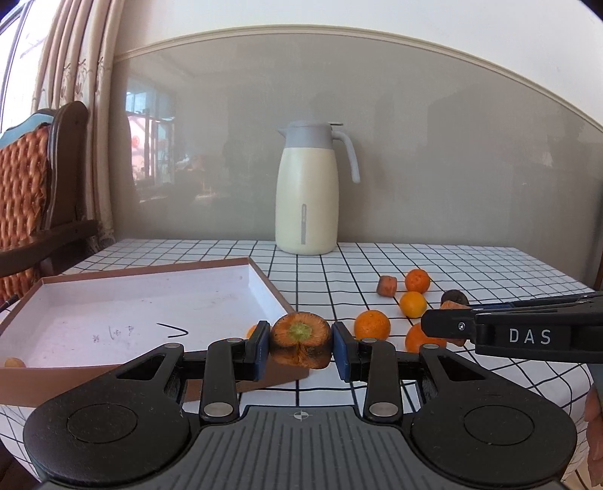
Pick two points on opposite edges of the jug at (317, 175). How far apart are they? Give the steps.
Physical span ≈ 26.4 cm
Edges: (315, 254), (320, 122)
Span in pixels = √((320 - 315)² + (254 - 122)²) = 132 px
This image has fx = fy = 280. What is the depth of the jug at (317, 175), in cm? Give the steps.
Depth = focal length × physical span / span in pixels = 280 × 26.4 / 132 = 56.0 cm
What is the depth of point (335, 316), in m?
0.34
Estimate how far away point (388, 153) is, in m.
0.64
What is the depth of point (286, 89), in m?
0.59
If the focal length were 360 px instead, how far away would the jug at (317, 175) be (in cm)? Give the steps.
Depth = focal length × physical span / span in pixels = 360 × 26.4 / 132 = 72.0 cm
